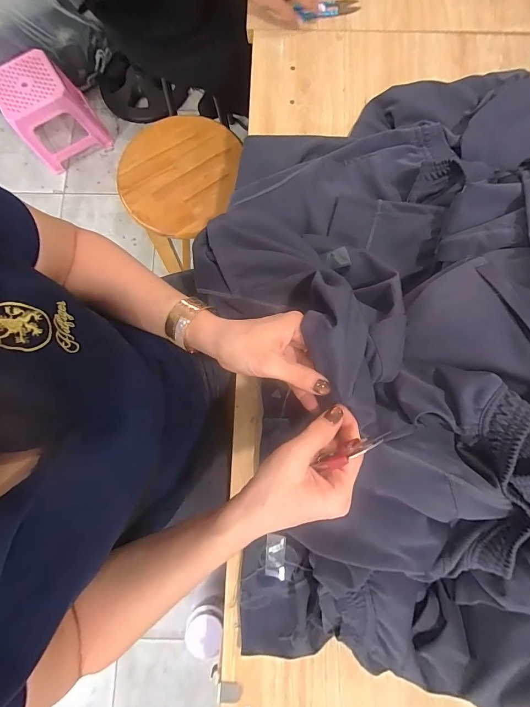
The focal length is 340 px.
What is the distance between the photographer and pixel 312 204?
1.576ft

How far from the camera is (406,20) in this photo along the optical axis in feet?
1.678

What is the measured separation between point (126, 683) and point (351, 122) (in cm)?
161.8

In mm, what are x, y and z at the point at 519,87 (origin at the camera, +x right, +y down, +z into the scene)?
(380, -398, 429)

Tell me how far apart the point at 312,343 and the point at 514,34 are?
701mm

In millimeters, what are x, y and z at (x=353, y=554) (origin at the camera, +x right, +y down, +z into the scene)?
(88, 191, 345)

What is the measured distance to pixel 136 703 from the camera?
1.155 meters

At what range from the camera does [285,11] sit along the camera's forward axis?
0.513 metres

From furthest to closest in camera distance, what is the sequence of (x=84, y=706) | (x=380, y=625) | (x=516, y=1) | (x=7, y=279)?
(x=84, y=706)
(x=516, y=1)
(x=380, y=625)
(x=7, y=279)

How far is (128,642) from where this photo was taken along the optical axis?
12.65 inches

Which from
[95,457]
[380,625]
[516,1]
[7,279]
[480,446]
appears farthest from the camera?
[516,1]

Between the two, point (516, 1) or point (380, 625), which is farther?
point (516, 1)

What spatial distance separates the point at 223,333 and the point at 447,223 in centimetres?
32.8

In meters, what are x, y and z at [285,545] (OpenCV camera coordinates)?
(0.029, 0.238, 0.456)

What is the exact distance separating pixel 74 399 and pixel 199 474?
256 millimetres

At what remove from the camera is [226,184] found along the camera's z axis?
681 millimetres

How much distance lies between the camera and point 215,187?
68.6cm

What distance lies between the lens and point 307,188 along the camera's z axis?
48.0cm

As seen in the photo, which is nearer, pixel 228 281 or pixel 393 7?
pixel 228 281

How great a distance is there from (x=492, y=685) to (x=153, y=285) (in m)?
0.517

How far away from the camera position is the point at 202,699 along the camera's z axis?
1.159m

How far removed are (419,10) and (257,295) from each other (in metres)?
0.621

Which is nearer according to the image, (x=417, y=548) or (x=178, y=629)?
(x=417, y=548)
